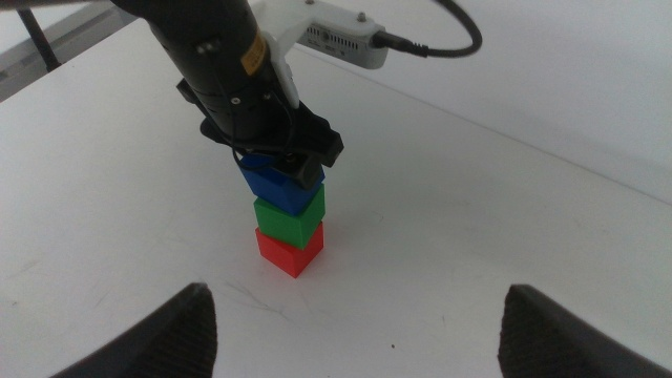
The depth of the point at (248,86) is 28.4 centimeters.
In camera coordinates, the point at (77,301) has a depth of 48.4 centimeters.
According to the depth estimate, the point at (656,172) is 56.5 centimeters from the camera.
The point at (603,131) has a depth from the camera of 56.9 centimeters.
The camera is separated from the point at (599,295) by 50.2 centimeters.
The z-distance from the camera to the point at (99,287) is 49.5 centimeters.
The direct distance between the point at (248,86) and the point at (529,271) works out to 38.5 centimeters.
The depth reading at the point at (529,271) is 51.8 centimeters.
